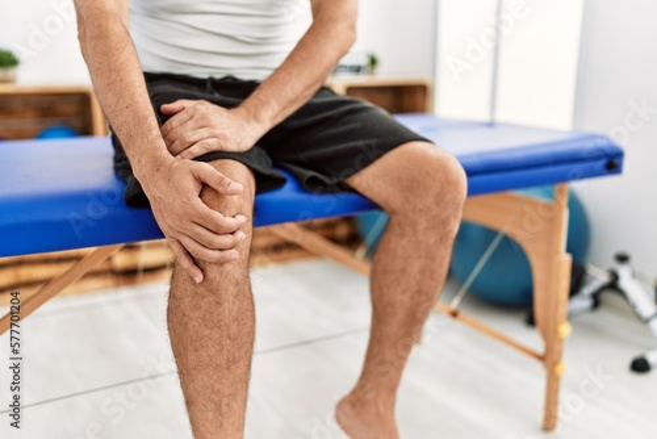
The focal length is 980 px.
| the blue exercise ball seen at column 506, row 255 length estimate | 2 ft. |
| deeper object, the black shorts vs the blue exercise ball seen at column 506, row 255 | The blue exercise ball. |
